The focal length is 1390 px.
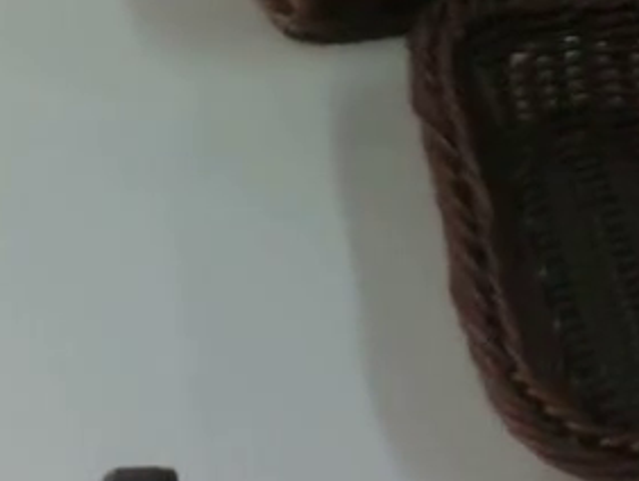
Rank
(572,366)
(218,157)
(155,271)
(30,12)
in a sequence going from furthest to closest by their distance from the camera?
(30,12) → (218,157) → (155,271) → (572,366)

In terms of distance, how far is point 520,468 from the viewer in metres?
0.442

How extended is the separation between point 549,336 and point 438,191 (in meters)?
0.063

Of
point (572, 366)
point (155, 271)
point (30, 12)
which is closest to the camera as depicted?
point (572, 366)

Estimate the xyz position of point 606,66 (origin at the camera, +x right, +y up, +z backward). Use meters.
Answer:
(0.102, 0.062, -0.502)

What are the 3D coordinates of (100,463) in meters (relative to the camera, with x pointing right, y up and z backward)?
(-0.068, -0.070, -0.435)

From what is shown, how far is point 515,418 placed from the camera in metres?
0.384

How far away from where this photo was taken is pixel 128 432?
442 millimetres

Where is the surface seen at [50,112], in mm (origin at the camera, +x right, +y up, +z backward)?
(-102, 49, -523)

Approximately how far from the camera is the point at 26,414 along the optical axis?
1.457 ft

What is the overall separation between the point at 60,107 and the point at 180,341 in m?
0.117

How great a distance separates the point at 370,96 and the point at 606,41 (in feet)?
0.299

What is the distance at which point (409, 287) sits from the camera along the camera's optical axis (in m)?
0.482

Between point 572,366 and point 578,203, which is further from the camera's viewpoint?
point 578,203

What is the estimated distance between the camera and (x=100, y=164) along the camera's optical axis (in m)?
0.509

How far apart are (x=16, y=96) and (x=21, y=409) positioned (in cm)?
13.9

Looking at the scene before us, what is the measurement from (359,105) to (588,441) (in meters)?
0.194

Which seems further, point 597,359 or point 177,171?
point 177,171

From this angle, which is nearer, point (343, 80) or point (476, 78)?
point (476, 78)

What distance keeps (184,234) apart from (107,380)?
64 mm

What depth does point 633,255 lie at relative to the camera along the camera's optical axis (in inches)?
18.91

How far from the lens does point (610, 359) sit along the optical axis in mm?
455

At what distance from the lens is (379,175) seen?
51.2 cm
